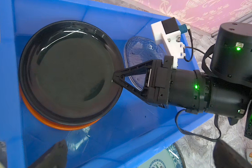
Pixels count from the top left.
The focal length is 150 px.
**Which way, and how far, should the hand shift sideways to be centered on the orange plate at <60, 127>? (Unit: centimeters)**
Roughly 11.2 cm left for the orange plate at <60, 127>.

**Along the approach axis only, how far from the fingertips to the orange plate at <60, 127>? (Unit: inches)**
Around 3.7 in forward.

